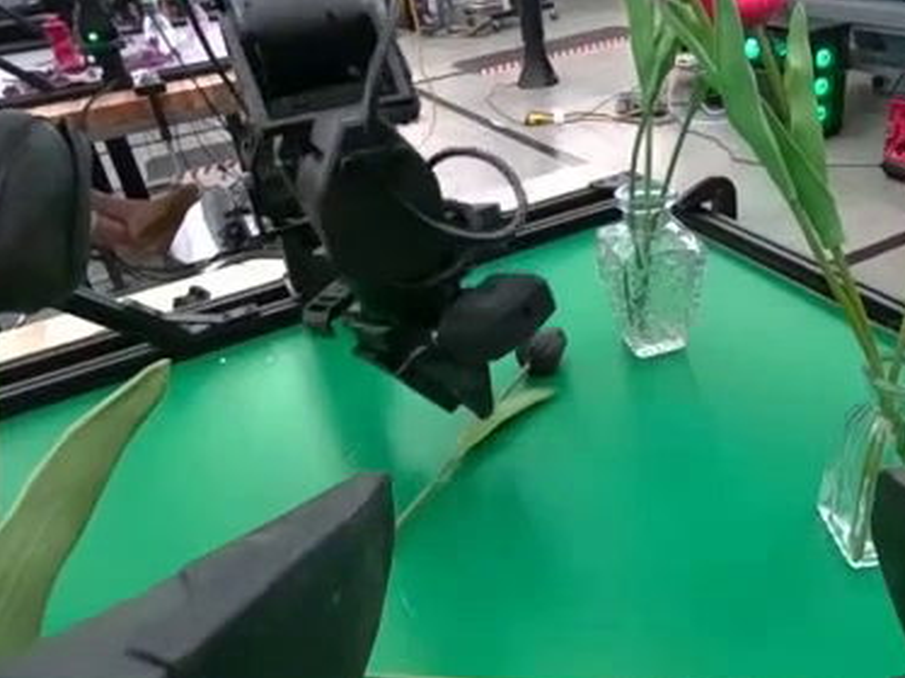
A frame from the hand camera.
Query: From the camera's perspective, if the gripper moves sideways to knock the slim vase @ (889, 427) aside, is the gripper side closest to the slim vase its left or right?
Result: right
Query: If one arm comes in from the left edge of the photo and another from the right, which arm is farther from the slim vase, left or right?
Result: left
